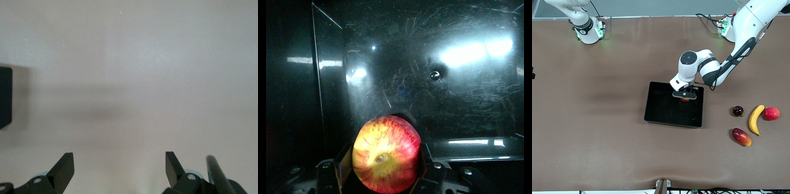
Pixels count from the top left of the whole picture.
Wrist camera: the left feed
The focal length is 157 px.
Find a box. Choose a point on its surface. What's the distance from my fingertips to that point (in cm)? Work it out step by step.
Where the fingertips would meet: pixel (119, 154), depth ≈ 16.4 cm
Box: pixel (4, 97), depth ≈ 55.5 cm
Ahead = object depth − fingertip depth = 55.5 − 16.4 = 39.1 cm
Right of the fingertips ≈ -44.0 cm
Down from the fingertips ≈ -6.0 cm
Total distance = √(ahead² + right² + down²) = √(39.1² + (-44.0)² + (-6.0)²) = 59.2 cm
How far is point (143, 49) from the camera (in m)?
0.576
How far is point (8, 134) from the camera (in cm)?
63.7
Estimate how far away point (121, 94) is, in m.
0.608
